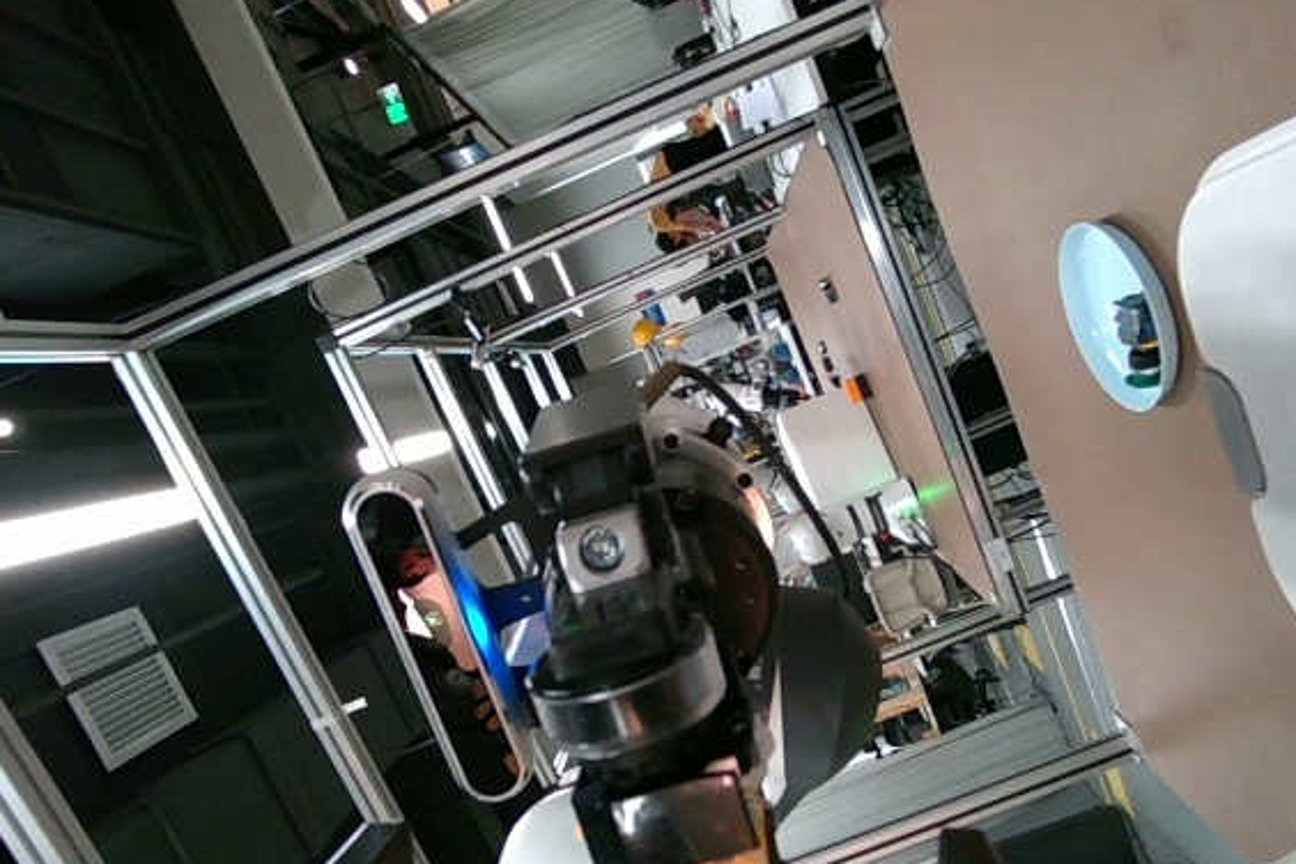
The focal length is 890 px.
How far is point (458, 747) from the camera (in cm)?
31.1
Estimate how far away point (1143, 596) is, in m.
1.09
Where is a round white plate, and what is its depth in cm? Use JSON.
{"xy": [1106, 267], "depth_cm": 79.5}
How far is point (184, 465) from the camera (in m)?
1.31
